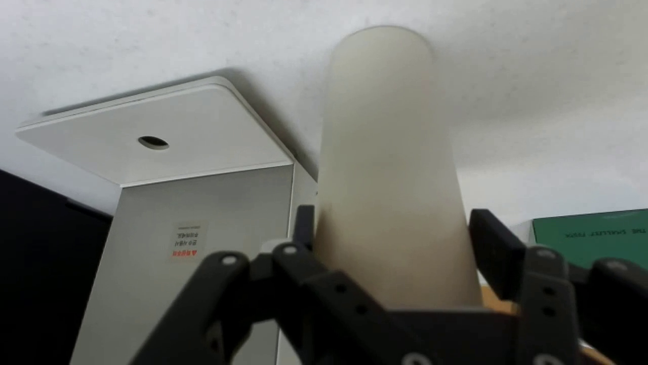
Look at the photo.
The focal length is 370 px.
I want to know how far the point at (424, 38) is from the camera. Use cm. Just the number.
20.0
How much further from the camera does the point at (52, 217) appear to be than the point at (586, 103) (cm)? Just the number.
17.4
Is the camera closer to the point at (456, 246) than to the point at (589, 57)?
Yes
